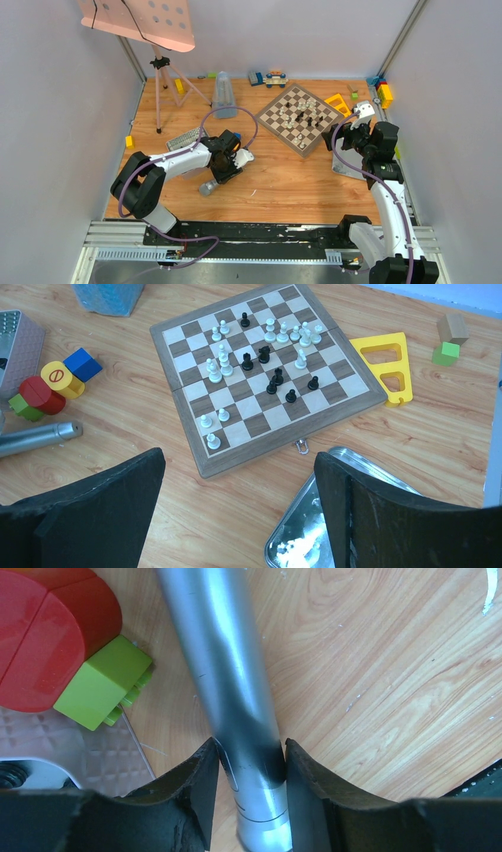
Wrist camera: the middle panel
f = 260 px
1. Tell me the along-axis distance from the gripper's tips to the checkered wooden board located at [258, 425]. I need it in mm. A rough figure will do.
147
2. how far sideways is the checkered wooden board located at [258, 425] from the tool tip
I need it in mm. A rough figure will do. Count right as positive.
20
